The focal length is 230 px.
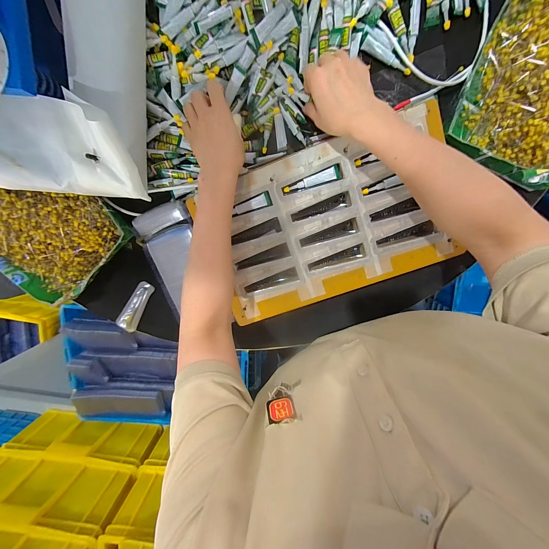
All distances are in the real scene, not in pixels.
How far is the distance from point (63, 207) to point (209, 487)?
44.9 cm

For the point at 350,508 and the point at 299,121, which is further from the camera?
the point at 299,121

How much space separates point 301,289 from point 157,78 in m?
0.382

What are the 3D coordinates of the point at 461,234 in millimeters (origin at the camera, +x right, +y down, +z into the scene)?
(223, -48, 280)

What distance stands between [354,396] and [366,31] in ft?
1.543

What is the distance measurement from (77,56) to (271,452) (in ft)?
1.578

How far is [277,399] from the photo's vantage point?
24.1 cm

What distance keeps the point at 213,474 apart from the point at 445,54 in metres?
0.590

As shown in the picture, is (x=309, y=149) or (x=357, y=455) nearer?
(x=357, y=455)

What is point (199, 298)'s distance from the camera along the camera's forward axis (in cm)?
28.3

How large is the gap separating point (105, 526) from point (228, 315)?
61.4 centimetres

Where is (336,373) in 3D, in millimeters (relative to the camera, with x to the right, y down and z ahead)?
(64, 102, 242)

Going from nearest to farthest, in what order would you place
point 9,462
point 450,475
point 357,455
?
point 450,475 < point 357,455 < point 9,462

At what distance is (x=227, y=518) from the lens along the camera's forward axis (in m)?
0.164

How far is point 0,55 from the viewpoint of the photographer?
0.227 meters

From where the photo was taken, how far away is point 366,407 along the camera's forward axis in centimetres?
20.3

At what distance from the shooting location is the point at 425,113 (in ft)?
1.069

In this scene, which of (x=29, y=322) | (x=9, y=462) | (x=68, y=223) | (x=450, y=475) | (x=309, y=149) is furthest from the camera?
(x=29, y=322)

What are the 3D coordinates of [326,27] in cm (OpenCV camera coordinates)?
(7.3, -34.7, 33.0)

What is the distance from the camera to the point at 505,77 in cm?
33.3

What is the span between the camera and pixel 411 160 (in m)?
0.267

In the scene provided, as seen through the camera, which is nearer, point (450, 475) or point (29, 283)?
point (450, 475)

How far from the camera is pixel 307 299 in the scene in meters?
0.390
